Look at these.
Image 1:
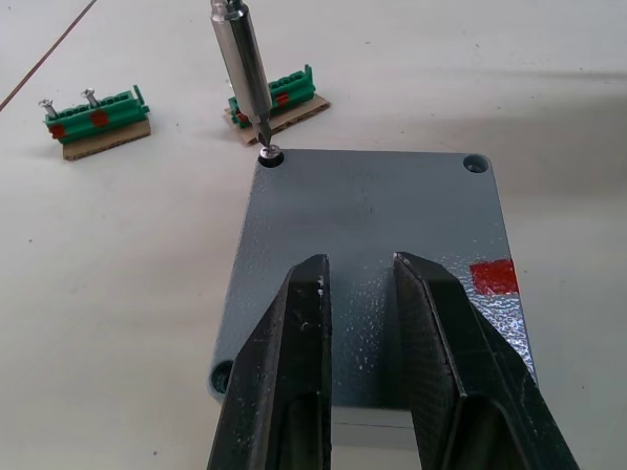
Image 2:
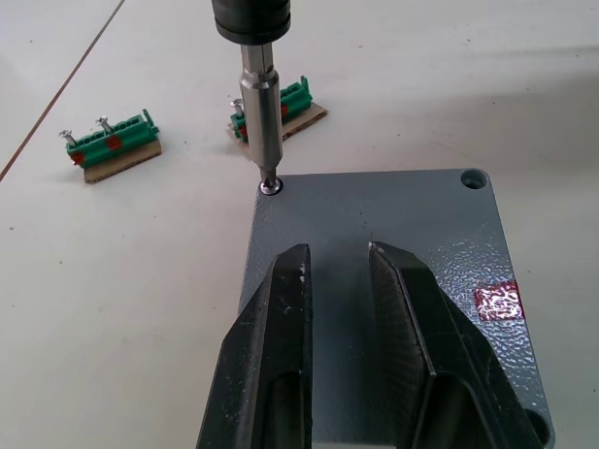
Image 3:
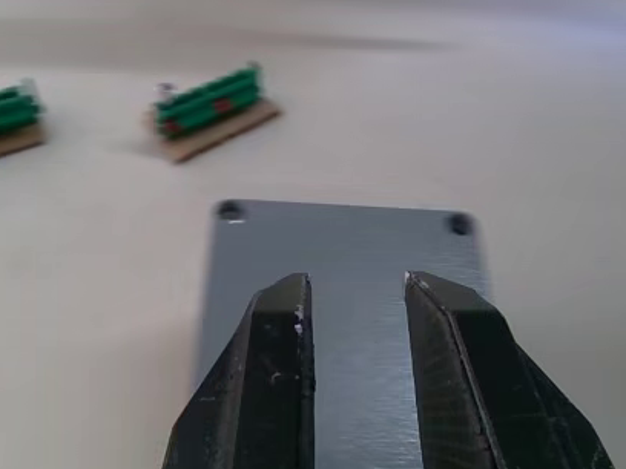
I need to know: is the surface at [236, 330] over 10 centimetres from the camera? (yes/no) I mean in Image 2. No
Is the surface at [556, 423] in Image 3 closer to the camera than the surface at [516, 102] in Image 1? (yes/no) Yes
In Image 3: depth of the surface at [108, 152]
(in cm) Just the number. 24.4
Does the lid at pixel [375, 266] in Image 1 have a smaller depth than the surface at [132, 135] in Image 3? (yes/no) Yes
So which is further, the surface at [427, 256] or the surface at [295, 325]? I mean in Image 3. surface at [427, 256]
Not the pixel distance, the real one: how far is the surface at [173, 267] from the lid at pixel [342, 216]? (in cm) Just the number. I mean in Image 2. 10.0
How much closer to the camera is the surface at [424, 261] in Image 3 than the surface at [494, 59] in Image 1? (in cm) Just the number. 9.2
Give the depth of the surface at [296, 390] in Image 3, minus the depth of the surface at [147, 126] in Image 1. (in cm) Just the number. -15.9
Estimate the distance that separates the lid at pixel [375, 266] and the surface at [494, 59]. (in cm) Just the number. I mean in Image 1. 20.6
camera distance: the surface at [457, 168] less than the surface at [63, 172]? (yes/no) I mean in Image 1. Yes
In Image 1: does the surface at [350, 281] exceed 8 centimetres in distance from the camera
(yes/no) Yes
